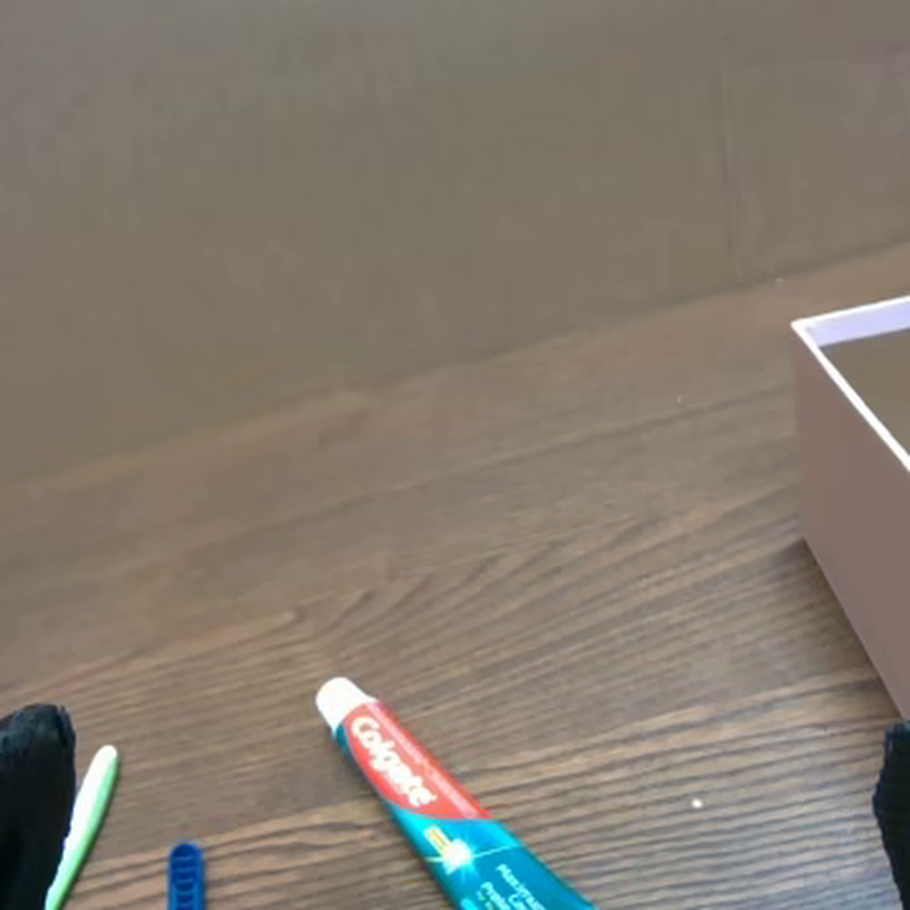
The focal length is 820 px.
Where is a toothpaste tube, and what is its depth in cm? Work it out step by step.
Position in the image: (489, 873)
Edge pixels: (413, 844), (463, 791)
Apparent size = √((463 − 413)² + (844 − 791)²) = 73 px
Physical size ≈ 2.3 cm
Distance = focal length × physical size ÷ apparent size = 820 × 2.3 ÷ 73 = 25.8 cm
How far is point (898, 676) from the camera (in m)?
0.27
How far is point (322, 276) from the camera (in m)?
0.57
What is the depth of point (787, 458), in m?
0.41
